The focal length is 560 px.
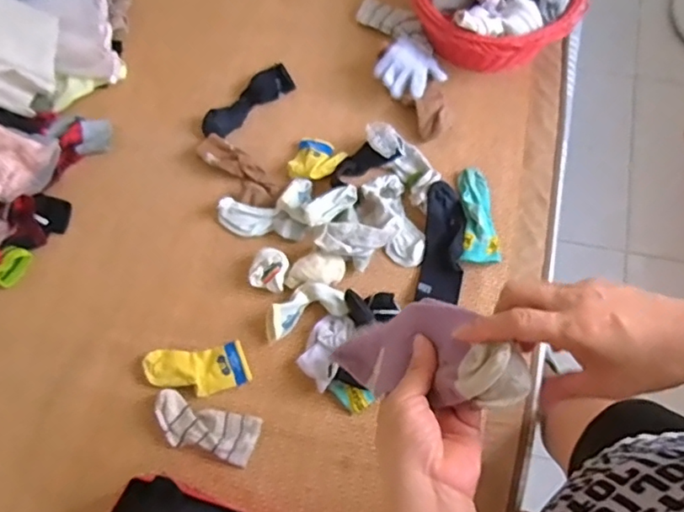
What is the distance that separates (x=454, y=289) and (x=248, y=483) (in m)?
0.405

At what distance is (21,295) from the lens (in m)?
0.881

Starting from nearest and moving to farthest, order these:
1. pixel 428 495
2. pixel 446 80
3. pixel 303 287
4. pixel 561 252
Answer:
pixel 428 495 → pixel 303 287 → pixel 446 80 → pixel 561 252

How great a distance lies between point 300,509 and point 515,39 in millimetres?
761

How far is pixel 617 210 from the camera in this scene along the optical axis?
135.4cm

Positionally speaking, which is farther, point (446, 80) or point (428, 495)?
point (446, 80)

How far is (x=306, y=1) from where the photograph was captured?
1015 millimetres

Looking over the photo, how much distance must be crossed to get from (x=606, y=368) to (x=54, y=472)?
0.742 meters

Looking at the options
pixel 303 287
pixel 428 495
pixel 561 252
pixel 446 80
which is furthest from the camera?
pixel 561 252

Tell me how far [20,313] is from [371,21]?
2.499 feet

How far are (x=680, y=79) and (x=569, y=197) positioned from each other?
0.454 m

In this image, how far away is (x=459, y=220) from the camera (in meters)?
0.874

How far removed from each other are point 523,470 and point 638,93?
109.6 cm

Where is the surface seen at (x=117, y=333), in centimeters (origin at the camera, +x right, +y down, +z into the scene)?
(-34.4, 11.8, 86.5)

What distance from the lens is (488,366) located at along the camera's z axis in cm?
37.6

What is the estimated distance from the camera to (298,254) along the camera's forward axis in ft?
2.932

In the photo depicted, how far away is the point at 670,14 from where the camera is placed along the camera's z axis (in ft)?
4.878

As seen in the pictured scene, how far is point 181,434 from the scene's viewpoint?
801 millimetres

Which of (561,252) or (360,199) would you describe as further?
(561,252)

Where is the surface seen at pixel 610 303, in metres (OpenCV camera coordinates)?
(0.173, 0.031, 0.365)

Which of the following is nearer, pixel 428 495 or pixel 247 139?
pixel 428 495

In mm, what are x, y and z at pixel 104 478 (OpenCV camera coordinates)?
(-330, 309, 784)

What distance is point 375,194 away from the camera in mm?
893
